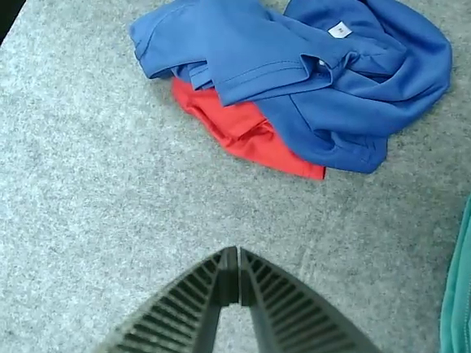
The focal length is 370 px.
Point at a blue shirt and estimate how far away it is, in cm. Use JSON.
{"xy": [325, 81], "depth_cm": 26.4}
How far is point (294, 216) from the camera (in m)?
0.308
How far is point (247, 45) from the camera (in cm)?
26.6
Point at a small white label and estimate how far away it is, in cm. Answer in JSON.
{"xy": [340, 30], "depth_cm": 32.6}
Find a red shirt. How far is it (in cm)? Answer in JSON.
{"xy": [244, 130], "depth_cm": 30.4}
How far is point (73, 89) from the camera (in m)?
0.357
